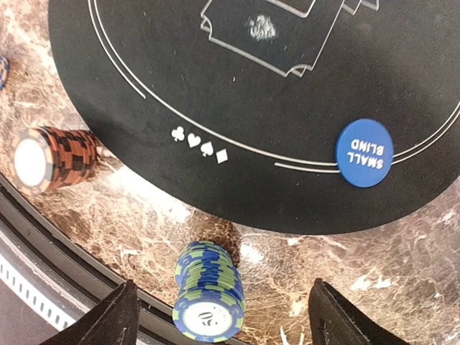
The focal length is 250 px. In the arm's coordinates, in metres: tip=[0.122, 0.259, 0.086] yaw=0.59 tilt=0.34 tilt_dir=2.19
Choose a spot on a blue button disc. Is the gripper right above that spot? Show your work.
Blue button disc: pixel (364, 151)
Spot straight below the gripper: (226, 234)
Gap right in the picture ≈ 0.098 m
Gap up in the picture ≈ 0.060 m
Picture right, in the arm's axes = (cos(yaw), sin(yaw)) = (cos(0.59), sin(0.59)) = (0.831, 0.556)
Picture up, in the arm's axes = (-sin(yaw), cos(yaw)) = (-0.556, 0.831)
Move = gap right · picture right + gap up · picture up = 0.098 · (0.831, 0.556) + 0.060 · (-0.556, 0.831) = (0.048, 0.104) m
New position = tip + move = (0.122, 0.259) + (0.048, 0.104) = (0.170, 0.363) m
Distance to move = √(0.048² + 0.104²) = 0.115 m
Lined up (within 0.02 m)? 0.115 ≥ 0.02, so no
